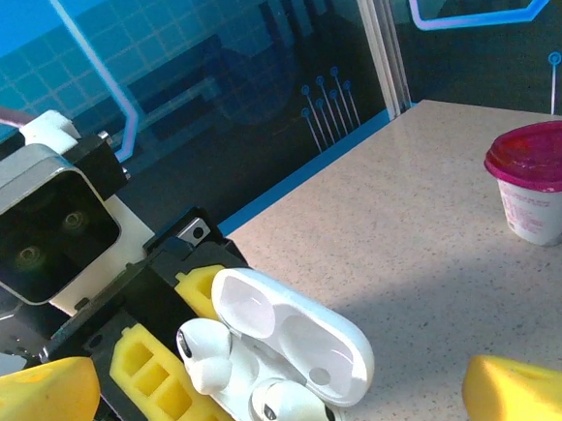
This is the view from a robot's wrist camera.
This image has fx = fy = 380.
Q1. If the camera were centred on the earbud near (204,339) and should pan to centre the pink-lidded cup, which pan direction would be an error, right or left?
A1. Left

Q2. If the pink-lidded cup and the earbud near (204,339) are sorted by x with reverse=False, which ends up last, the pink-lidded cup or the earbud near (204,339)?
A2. The pink-lidded cup

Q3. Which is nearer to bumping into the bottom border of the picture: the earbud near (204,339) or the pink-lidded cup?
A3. The earbud

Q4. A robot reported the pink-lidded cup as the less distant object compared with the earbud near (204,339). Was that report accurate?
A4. No

